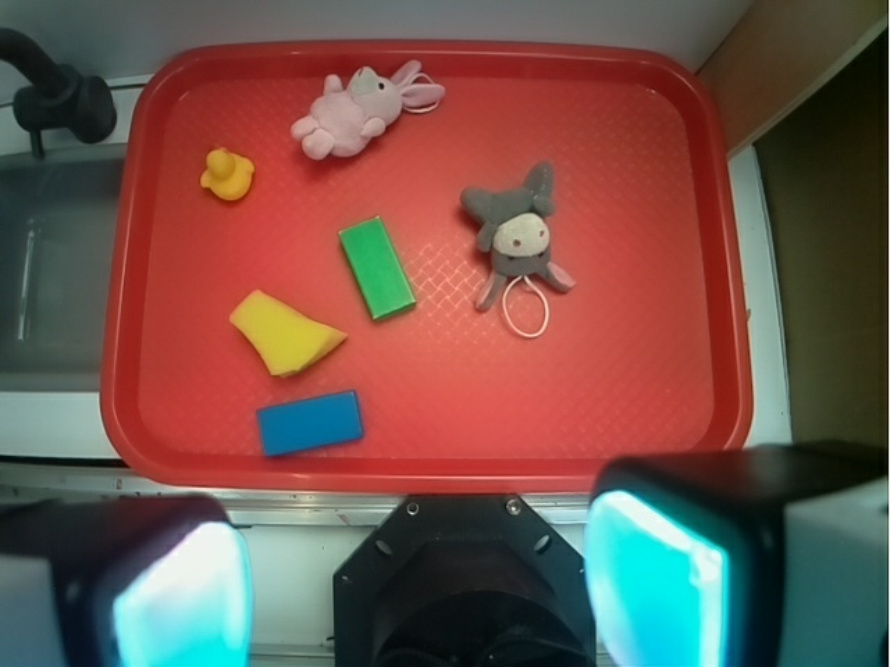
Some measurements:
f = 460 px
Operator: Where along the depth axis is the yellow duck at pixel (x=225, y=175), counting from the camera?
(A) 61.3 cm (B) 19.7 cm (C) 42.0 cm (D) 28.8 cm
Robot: (D) 28.8 cm
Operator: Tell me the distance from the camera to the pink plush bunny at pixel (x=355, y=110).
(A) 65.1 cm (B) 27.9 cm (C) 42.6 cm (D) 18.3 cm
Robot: (B) 27.9 cm
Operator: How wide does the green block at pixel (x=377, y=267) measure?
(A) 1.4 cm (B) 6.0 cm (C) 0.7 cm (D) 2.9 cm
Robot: (D) 2.9 cm
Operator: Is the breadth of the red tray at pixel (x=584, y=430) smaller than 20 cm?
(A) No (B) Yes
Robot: (A) No
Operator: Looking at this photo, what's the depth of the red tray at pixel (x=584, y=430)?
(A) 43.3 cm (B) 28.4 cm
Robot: (B) 28.4 cm
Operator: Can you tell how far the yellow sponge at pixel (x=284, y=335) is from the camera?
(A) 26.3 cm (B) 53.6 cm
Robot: (A) 26.3 cm
